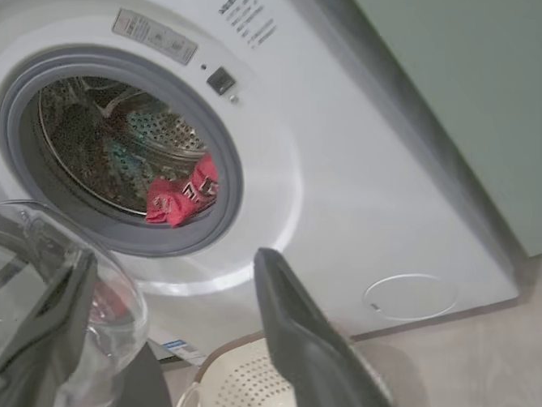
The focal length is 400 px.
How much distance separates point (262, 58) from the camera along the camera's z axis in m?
0.39

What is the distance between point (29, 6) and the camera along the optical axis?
38.0 cm

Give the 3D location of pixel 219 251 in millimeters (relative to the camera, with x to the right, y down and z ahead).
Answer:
(-80, 77, 623)

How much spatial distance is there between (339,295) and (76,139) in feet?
1.63

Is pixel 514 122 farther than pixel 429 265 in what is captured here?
No

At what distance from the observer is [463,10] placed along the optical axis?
0.38 metres

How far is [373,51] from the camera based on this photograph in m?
0.41

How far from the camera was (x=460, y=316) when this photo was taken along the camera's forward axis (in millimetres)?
666

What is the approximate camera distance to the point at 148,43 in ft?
1.33

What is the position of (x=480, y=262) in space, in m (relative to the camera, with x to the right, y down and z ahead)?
(0.255, 0.075, 0.559)

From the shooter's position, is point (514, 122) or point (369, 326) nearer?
point (514, 122)

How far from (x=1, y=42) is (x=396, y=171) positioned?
0.47m

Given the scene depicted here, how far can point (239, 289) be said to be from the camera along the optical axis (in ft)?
2.13

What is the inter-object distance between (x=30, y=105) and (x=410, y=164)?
1.618 ft

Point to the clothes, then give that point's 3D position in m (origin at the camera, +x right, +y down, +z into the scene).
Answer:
(185, 199), at (-0.143, -0.007, 0.662)

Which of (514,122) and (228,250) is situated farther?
(228,250)

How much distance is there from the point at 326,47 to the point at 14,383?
0.38 m

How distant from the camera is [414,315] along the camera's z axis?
65.2 cm
